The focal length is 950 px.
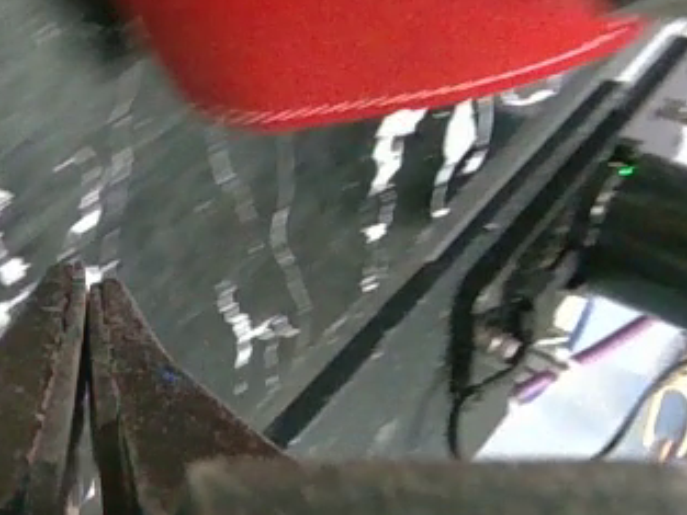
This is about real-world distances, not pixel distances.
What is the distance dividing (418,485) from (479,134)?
287 mm

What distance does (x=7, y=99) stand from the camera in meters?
0.14

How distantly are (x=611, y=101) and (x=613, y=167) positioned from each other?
0.03 meters

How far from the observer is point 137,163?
17.9 centimetres

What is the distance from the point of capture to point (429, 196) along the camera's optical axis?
0.30 meters

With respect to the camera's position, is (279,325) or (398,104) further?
(279,325)

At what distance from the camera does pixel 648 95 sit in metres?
0.44

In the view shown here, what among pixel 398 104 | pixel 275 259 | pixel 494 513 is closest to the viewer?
pixel 494 513

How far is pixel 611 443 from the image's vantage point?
0.70m

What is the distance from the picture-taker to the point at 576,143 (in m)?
0.41

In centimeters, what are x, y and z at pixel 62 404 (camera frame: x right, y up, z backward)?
(-2.7, -1.4, -8.9)

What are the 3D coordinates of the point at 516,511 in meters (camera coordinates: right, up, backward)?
(0.006, -0.009, -0.036)

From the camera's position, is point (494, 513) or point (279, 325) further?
point (279, 325)

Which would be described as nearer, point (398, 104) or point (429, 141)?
point (398, 104)

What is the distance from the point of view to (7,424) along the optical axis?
8.2 cm

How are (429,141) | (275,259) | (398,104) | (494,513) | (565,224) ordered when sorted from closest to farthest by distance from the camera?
1. (494,513)
2. (398,104)
3. (275,259)
4. (429,141)
5. (565,224)

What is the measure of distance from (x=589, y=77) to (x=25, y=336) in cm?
31.8

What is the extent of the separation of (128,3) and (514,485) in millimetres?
122

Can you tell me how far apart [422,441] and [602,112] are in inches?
5.99

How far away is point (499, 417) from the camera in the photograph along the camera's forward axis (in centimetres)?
45.3

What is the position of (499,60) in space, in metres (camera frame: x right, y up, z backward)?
(0.021, 0.028, -0.142)

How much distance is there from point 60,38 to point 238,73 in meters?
0.03

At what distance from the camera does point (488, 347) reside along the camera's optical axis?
15.28 inches
